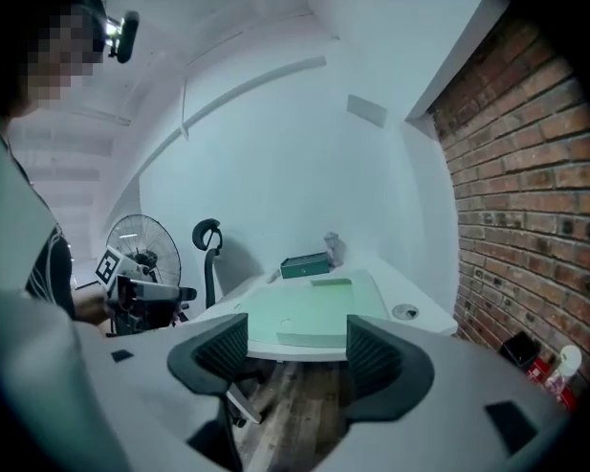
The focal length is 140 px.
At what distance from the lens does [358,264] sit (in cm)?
67.9

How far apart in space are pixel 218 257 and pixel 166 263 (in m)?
0.590

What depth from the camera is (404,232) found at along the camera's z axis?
0.675 metres

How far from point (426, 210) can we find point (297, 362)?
75.5cm

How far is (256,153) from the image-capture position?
820 millimetres

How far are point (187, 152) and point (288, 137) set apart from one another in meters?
0.871

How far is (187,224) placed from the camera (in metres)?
1.006

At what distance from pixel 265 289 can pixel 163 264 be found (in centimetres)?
113.8

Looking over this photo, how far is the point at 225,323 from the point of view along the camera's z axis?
69mm

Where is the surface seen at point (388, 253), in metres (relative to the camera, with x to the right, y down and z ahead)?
(0.520, 0.093, 0.711)

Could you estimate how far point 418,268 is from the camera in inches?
23.51

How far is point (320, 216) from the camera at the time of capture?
2.561 feet

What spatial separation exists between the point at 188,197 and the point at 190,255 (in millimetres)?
463

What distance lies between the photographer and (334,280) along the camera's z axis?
0.518 meters

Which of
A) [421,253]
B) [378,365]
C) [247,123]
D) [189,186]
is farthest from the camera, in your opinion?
[189,186]

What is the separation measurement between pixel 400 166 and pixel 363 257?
0.516 m

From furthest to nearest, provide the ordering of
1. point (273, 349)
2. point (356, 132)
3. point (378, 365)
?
point (356, 132) → point (273, 349) → point (378, 365)

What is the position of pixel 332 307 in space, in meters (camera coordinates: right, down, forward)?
(0.104, 0.200, 0.369)

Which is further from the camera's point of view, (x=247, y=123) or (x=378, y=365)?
(x=247, y=123)

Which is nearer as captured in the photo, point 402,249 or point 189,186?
point 402,249

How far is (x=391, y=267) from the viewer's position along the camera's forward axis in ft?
1.757

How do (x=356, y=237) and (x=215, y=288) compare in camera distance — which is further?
(x=215, y=288)

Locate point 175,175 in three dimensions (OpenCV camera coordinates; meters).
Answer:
(-1.039, -0.533, 0.999)
